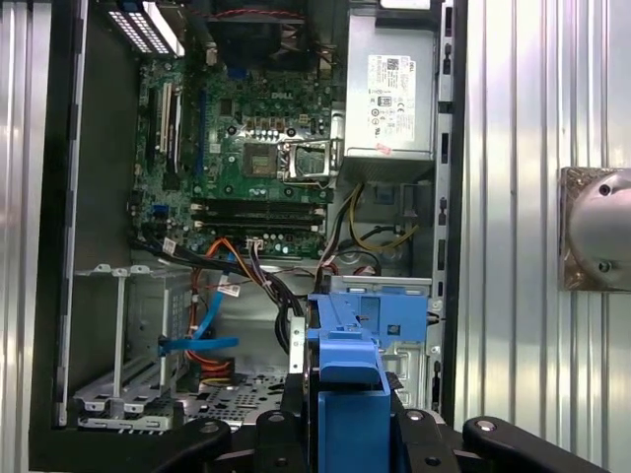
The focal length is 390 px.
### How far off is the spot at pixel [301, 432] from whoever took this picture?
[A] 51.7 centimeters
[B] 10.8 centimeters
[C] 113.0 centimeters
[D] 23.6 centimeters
[B]

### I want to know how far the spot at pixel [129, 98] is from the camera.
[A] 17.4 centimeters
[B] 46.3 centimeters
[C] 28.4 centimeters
[B]

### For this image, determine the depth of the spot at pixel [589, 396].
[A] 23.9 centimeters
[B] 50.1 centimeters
[B]

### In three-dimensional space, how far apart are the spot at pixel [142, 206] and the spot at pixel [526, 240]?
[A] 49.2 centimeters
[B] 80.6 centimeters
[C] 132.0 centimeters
[A]

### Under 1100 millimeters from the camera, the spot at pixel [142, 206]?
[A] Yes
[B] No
[A]

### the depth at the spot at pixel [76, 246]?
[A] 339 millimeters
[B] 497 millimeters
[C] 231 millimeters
[A]

